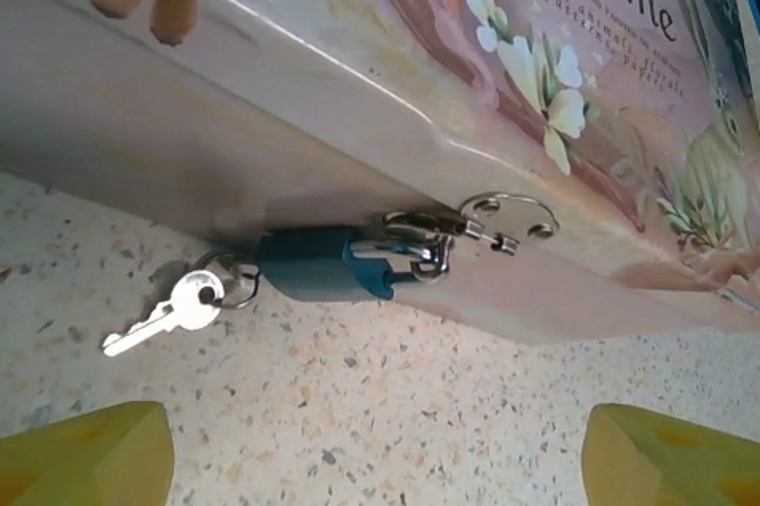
**Which object has the smaller distance to the gripper's fingertips, the pink tin @ 496,19 or the padlock @ 325,264?**
padlock

**I need the key @ 169,315 at the padlock @ 325,264. Do I move it left or right in the picture?**
right

**To get the key @ 169,315 to the pink tin @ 496,19, which way does it have to go in the frame: down or up?**
up

